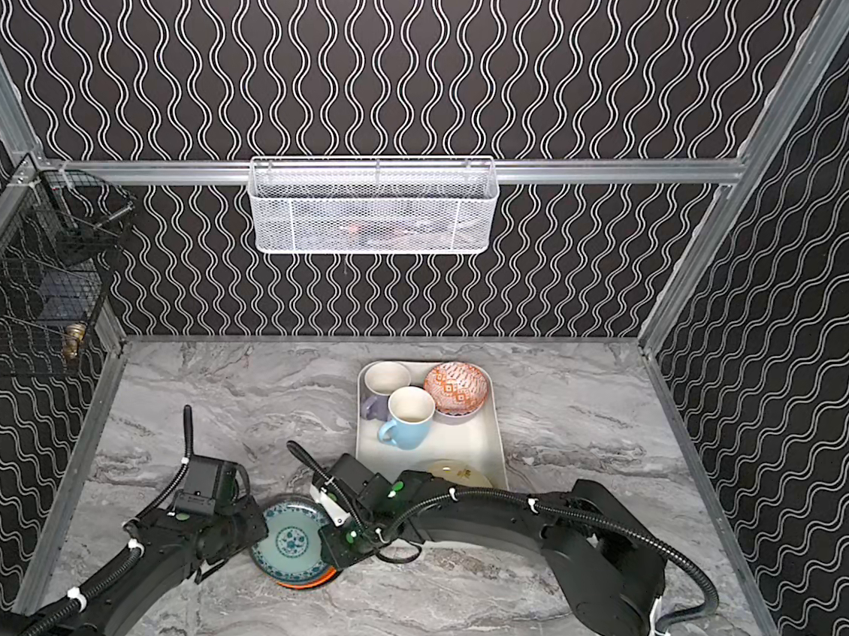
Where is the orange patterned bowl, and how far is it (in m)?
(455, 387), 1.086 m
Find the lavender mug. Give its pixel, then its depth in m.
(376, 408), 1.057 m
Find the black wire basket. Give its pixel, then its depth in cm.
(27, 303), 94.8 cm
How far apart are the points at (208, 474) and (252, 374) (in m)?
0.490
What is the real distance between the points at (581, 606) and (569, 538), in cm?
6.8
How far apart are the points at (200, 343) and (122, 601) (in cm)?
78.4
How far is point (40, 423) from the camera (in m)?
0.986
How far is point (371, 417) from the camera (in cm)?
106.5
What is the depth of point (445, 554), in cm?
92.6
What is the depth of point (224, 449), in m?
1.052
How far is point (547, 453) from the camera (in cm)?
105.0
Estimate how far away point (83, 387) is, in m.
1.138
